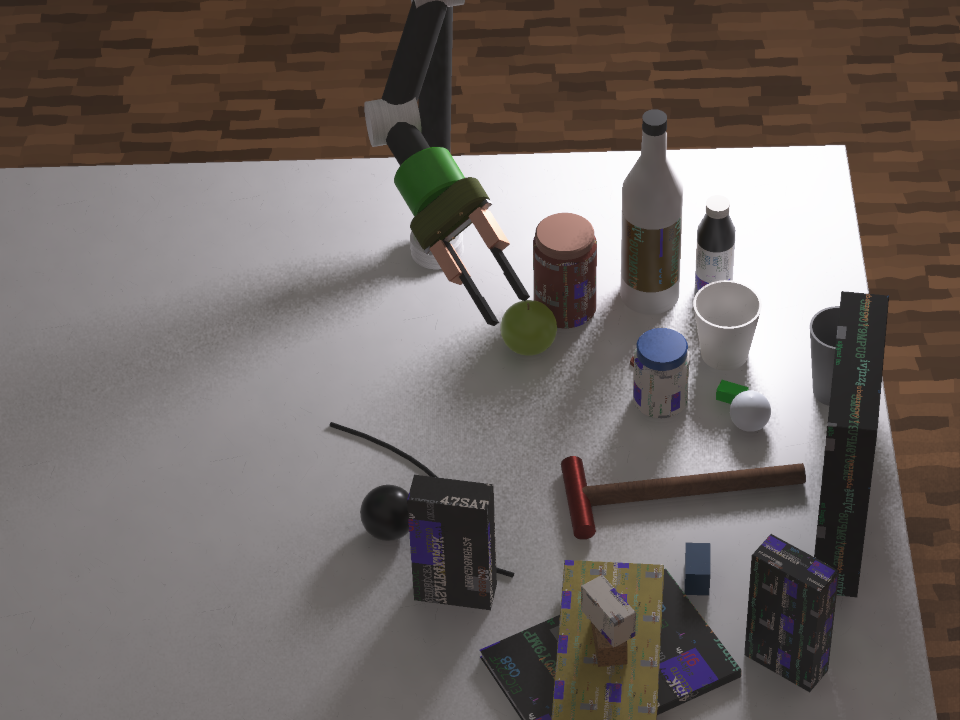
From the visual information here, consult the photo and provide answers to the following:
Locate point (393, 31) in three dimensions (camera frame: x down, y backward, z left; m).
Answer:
(-0.611, -4.938, 0.161)

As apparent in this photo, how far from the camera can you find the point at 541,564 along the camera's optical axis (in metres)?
3.124

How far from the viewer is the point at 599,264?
3471 millimetres

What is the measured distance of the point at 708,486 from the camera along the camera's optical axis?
3.175 meters

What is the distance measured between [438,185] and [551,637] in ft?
1.743

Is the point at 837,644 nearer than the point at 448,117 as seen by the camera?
Yes

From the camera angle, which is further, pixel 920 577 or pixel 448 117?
pixel 920 577

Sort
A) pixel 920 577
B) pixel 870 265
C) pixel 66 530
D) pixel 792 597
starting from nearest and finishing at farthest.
pixel 792 597, pixel 66 530, pixel 920 577, pixel 870 265

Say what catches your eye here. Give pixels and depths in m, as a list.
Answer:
- block (729, 391): 3.281 m
- jar (566, 268): 3.306 m

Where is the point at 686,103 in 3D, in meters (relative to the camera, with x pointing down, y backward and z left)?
(-0.462, -4.775, -0.372)

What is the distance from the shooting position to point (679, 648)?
3017 mm

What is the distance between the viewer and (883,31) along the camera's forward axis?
16.078ft

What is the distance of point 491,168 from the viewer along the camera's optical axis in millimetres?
3606

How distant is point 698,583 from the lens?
10.074 ft

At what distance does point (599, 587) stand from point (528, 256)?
67.3cm

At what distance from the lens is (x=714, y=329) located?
326.9 cm

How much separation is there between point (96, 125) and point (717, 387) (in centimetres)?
182.2

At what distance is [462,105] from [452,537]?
1.910 meters
